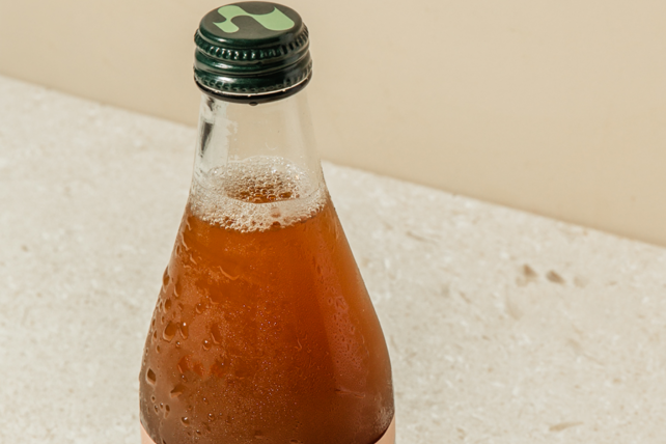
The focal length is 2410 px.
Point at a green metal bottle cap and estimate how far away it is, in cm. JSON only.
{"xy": [252, 52], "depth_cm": 56.5}
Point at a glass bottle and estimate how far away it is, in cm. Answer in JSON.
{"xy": [268, 422], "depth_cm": 61.1}
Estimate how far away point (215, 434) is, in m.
0.61
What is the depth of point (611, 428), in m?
0.82
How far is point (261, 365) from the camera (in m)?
0.61
